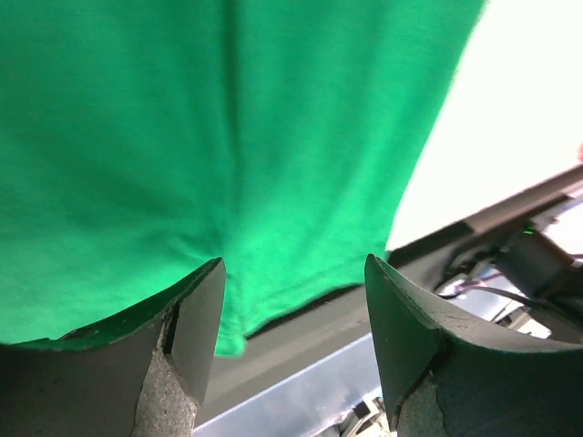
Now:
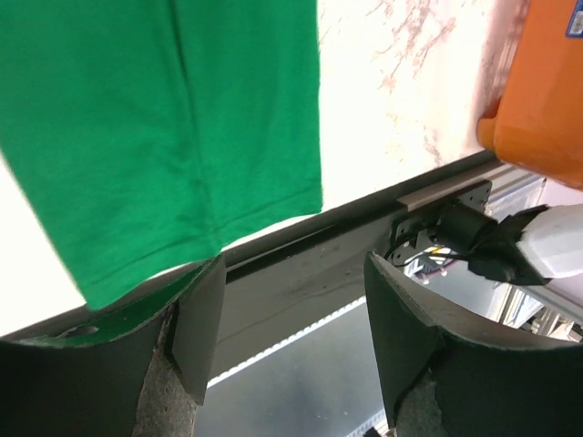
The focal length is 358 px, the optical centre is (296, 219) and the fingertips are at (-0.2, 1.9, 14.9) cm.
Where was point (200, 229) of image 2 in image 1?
[222, 329]
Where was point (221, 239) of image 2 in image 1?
[246, 324]
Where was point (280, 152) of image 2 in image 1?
[347, 219]
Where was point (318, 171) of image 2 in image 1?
[387, 234]
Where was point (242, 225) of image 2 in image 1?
[276, 304]
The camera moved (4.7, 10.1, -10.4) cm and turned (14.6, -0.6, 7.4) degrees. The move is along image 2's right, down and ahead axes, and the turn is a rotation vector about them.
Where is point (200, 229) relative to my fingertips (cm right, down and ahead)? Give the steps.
Match in image 1: (222, 329)
Lens distortion: small
Without the rotation = (222, 329) rotated by (-14.6, 0.6, -7.4) degrees = (240, 449)
Parallax in y = 449 - 229 = 220 px
Pixels from centre = 449 - 219 = 230 px
Depth = (focal length * move down - pixels from centre * move ahead) / parallax = (358 * 10.1 - 230 * (-10.4)) / 220 = (3615.8 - (-2392)) / 220 = 6007.8 / 220 = 27.3 cm
Right of the camera = (x - centre x) * depth / focal length = (200 - 296) * 27.3 / 358 = -7.3 cm
Down from the camera = (y - centre y) * depth / focal length = (229 - 219) * 27.3 / 358 = 0.8 cm
From the fingertips = (right, down, depth) - fingertips = (-7.3, 0.8, 27.3) - (-0.2, 1.9, 14.9) = (-7.1, -1.1, 12.4) cm
Would the fingertips close on that exact spot? no
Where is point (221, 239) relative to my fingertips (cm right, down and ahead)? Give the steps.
Match in image 1: (246, 324)
Lens distortion: small
Without the rotation = (246, 324) rotated by (-14.6, 0.6, -7.4) degrees = (266, 440)
Parallax in y = 440 - 239 = 201 px
Pixels from centre = 440 - 219 = 221 px
Depth = (focal length * move down - pixels from centre * move ahead) / parallax = (358 * 10.1 - 221 * (-10.4)) / 201 = (3615.8 - (-2298.4)) / 201 = 5914.2 / 201 = 29.4 cm
Right of the camera = (x - centre x) * depth / focal length = (221 - 296) * 29.4 / 358 = -6.2 cm
Down from the camera = (y - centre y) * depth / focal length = (239 - 219) * 29.4 / 358 = 1.6 cm
From the fingertips = (right, down, depth) - fingertips = (-6.2, 1.6, 29.4) - (-0.2, 1.9, 14.9) = (-6.0, -0.3, 14.5) cm
Would the fingertips close on that exact spot? no
